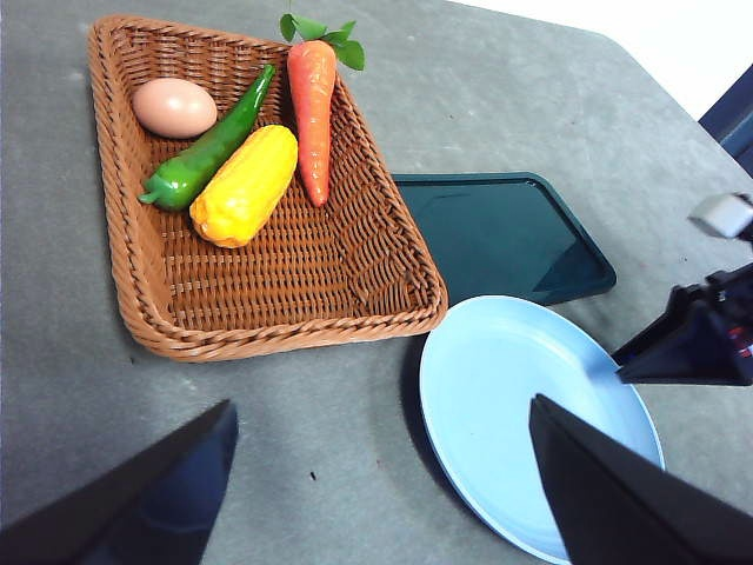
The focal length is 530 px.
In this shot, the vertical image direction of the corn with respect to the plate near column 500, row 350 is up.
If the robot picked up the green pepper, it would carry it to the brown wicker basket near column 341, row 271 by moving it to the right in the frame.
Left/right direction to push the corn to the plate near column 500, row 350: right.
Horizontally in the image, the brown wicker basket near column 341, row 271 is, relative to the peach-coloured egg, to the right.
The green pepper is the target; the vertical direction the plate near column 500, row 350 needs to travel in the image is up.
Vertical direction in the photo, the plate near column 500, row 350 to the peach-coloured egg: up.
